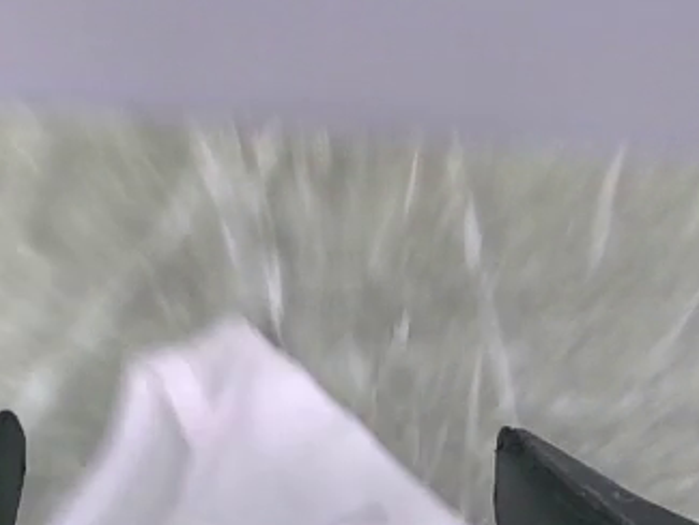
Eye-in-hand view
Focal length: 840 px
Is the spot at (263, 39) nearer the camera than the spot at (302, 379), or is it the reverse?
spot at (263, 39)
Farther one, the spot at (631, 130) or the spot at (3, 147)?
spot at (631, 130)
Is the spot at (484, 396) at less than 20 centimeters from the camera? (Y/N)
N
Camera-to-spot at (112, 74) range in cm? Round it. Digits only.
33
